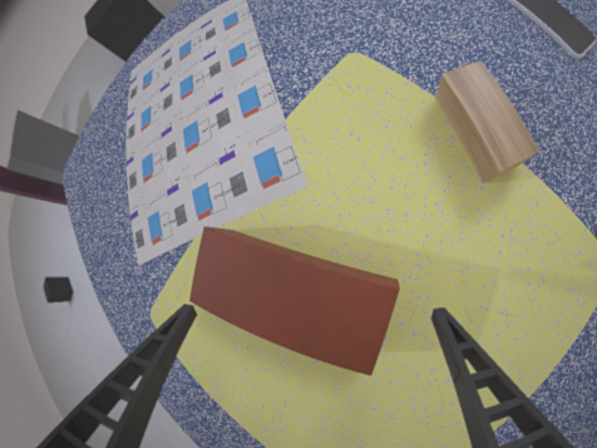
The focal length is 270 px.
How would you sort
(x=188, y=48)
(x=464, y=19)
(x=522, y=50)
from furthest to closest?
1. (x=188, y=48)
2. (x=464, y=19)
3. (x=522, y=50)

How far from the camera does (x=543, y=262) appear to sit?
0.133 meters

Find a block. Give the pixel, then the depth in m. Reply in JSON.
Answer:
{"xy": [484, 121], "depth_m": 0.126}

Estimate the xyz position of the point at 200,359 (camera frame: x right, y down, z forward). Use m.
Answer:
(-0.098, 0.130, 0.223)

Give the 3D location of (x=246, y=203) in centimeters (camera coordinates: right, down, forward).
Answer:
(-4.3, -1.6, 21.4)

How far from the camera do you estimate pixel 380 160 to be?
0.181 m

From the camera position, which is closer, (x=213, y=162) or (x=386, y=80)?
(x=386, y=80)

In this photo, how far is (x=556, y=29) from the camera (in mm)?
117

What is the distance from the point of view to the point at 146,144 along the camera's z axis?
270mm

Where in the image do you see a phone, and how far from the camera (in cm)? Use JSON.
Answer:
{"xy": [541, 10], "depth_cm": 12.1}

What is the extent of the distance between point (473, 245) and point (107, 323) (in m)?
1.942

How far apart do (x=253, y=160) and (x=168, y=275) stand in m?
0.142

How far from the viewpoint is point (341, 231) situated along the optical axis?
18.7 centimetres

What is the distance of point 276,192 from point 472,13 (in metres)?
0.259

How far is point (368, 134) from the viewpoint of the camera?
185mm

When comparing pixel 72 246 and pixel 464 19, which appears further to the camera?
pixel 72 246

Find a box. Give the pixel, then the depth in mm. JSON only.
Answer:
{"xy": [295, 299], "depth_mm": 154}

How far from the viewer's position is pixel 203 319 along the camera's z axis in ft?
0.730

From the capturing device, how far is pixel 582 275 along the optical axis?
117mm

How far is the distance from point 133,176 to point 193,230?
12.5cm
